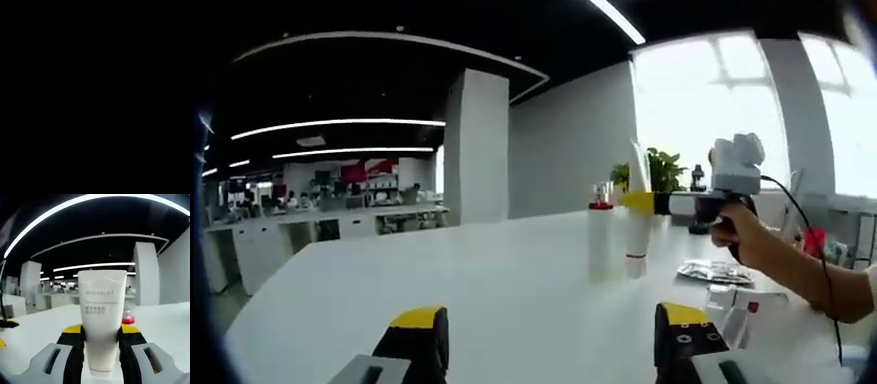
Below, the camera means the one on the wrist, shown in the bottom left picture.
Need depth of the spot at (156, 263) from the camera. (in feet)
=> approx. 7.0 ft
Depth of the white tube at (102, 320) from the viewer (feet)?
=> approx. 0.3 ft
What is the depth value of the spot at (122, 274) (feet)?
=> approx. 0.3 ft
